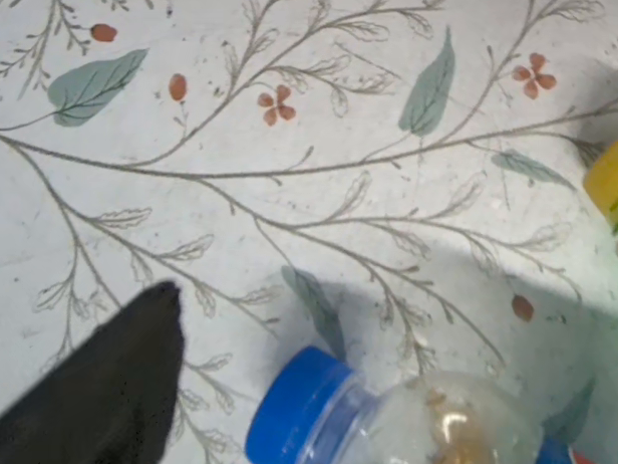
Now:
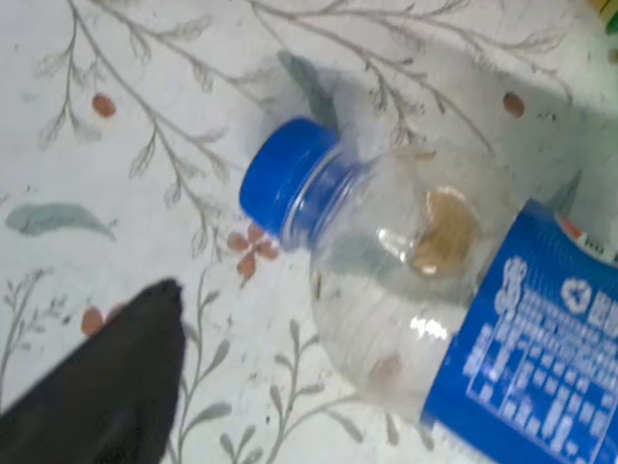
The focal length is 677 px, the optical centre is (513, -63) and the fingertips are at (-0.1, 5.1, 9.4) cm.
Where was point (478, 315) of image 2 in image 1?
out of view
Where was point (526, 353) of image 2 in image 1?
out of view
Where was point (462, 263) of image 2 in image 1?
out of view
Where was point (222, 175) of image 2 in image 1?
[226, 405]
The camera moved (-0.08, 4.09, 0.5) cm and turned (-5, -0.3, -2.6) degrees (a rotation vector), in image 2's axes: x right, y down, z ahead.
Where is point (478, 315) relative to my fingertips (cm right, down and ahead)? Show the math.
Same point in image 1: out of view, so can't triangulate
Depth ≈ 15.4 cm
Right of the camera ≈ -0.8 cm
Down from the camera ≈ 8.0 cm
From the fingertips = (right, down, depth) − fingertips = (-0.8, 8.0, 15.4) − (-0.1, 5.1, 9.4) = (-0.7, 2.9, 6.0) cm
Between the fingers? no
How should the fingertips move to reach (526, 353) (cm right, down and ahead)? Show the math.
Same point in image 1: out of view, so can't triangulate
Depth ≈ 15.1 cm
Right of the camera ≈ 0.3 cm
Down from the camera ≈ 8.7 cm
From the fingertips = (right, down, depth) − fingertips = (0.3, 8.7, 15.1) − (-0.1, 5.1, 9.4) = (0.4, 3.6, 5.7) cm
Between the fingers? no
